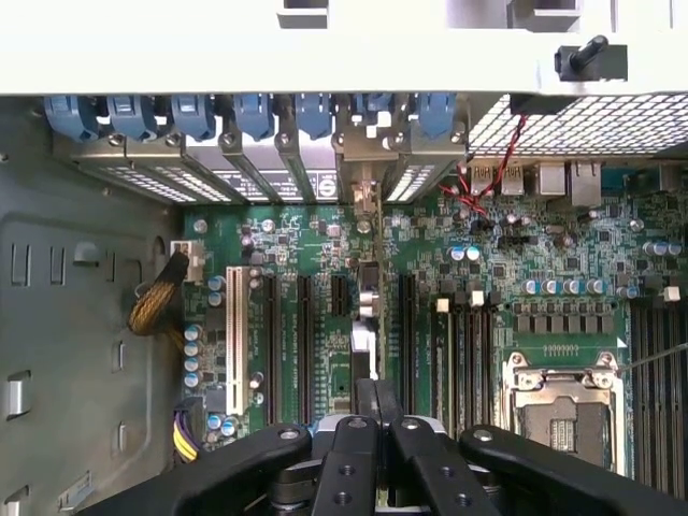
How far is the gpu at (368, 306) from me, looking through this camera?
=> about 19.8 cm
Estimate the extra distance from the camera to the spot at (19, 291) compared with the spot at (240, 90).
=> about 2.9 cm
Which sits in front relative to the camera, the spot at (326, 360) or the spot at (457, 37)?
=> the spot at (457, 37)
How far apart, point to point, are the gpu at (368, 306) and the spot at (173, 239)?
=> about 13.2 cm
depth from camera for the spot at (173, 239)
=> about 25.5 cm
